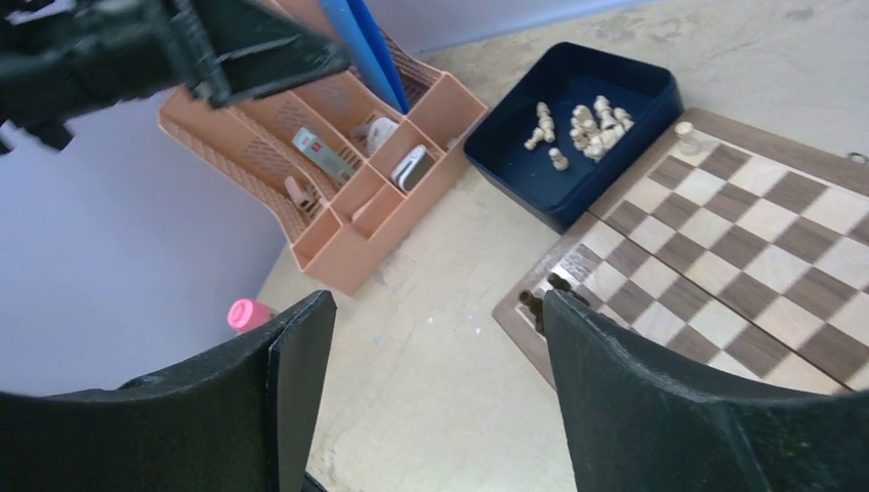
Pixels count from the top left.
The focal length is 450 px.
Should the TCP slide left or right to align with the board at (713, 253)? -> right
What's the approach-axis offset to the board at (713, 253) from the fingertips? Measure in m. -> 0.143
